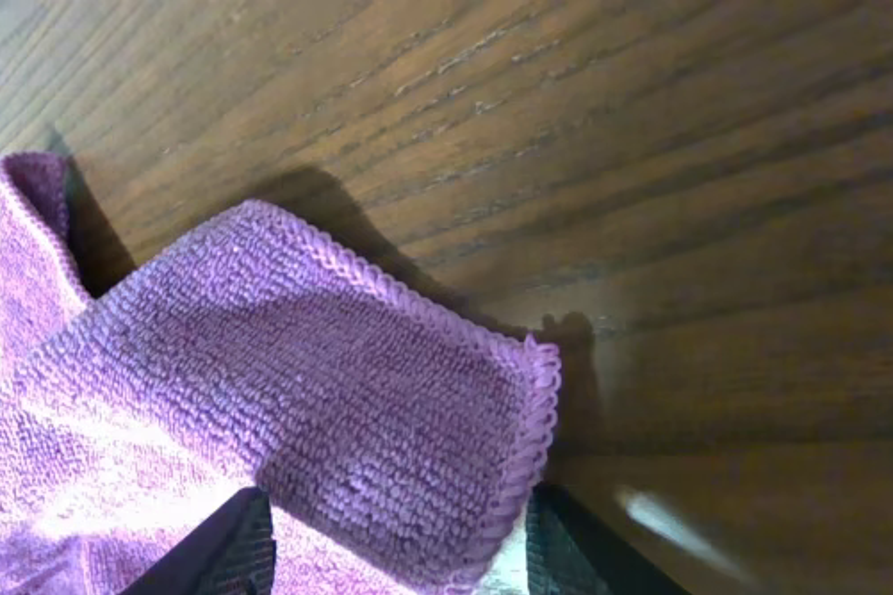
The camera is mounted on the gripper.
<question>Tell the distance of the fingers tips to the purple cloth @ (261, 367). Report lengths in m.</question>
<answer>approx. 0.03 meters</answer>
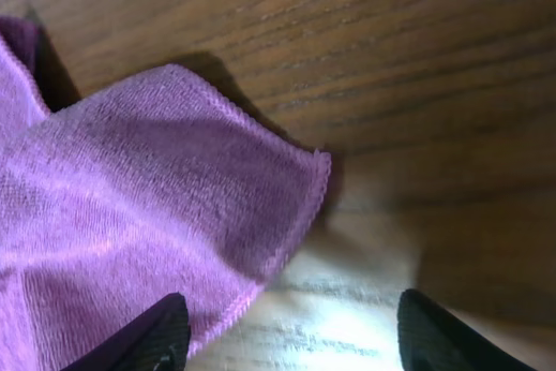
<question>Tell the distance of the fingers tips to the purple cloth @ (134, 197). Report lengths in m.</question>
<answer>approx. 0.06 meters</answer>
